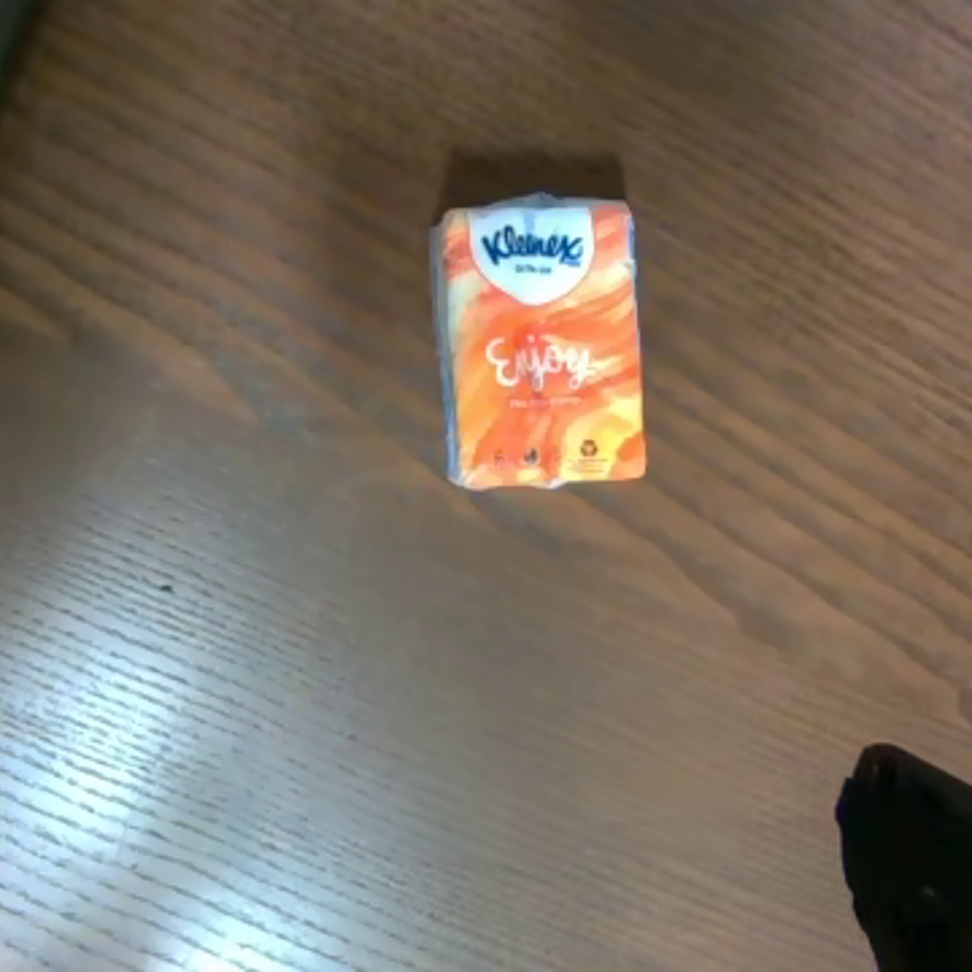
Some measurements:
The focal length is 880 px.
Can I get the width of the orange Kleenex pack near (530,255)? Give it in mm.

53 mm

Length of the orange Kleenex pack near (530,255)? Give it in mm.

75 mm

